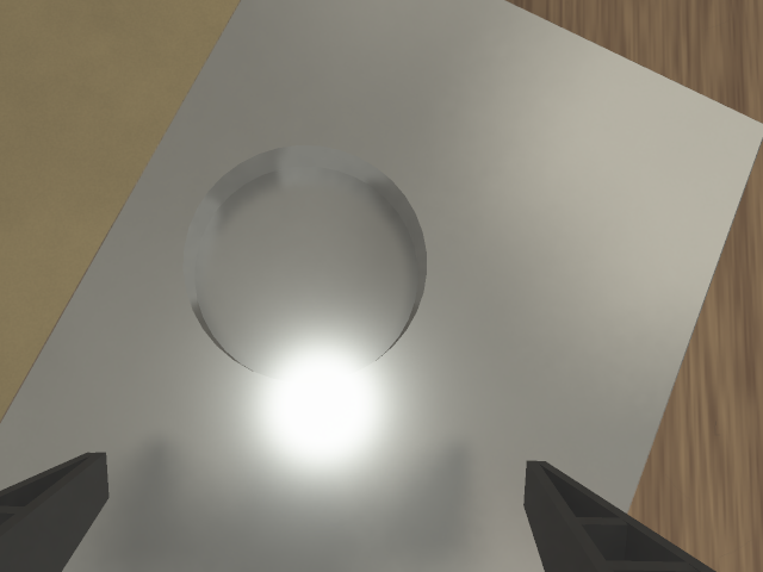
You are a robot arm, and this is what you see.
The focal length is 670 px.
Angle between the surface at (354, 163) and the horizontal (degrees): 90
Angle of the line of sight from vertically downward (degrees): 11
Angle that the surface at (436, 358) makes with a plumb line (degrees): 90
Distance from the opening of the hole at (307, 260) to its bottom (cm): 1.4
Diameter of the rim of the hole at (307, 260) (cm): 5.3
